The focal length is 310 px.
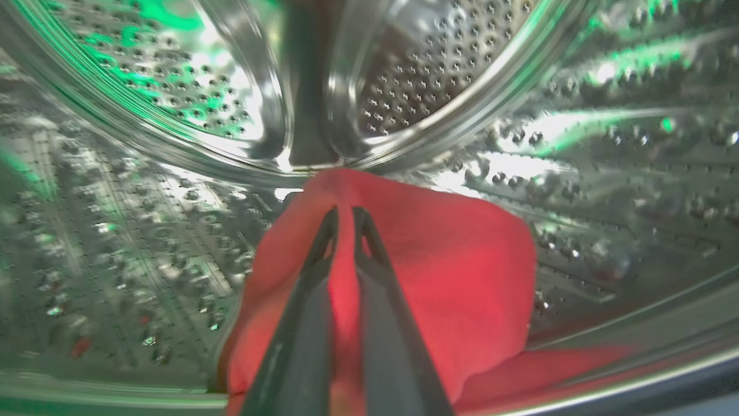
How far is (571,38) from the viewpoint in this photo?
295 millimetres

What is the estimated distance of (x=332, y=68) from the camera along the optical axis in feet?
1.06

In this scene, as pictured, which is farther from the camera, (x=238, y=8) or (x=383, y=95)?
(x=383, y=95)

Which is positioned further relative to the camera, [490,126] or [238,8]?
[490,126]

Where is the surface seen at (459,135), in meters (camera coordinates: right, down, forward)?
(0.103, -0.084, 0.365)

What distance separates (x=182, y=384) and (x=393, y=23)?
32.7 centimetres

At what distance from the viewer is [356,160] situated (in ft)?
1.31

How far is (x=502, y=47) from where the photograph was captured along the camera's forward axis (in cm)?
31.8

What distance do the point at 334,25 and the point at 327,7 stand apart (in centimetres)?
1.6

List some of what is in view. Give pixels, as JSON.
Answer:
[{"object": "red garment", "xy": [459, 264]}]

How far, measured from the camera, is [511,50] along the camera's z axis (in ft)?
1.04

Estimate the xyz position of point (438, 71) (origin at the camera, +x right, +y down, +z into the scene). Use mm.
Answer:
(73, -145, 333)

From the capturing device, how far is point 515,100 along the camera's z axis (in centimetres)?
33.4

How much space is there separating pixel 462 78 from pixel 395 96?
7.3cm

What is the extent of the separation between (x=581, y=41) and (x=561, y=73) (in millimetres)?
31

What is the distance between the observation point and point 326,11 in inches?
11.10

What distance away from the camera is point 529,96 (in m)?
0.33
